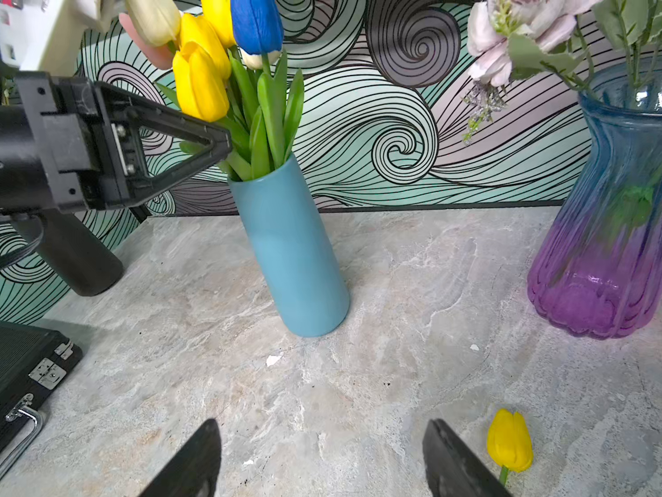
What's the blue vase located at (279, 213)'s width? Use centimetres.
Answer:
8.4
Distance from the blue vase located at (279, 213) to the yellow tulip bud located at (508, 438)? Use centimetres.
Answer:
27.7
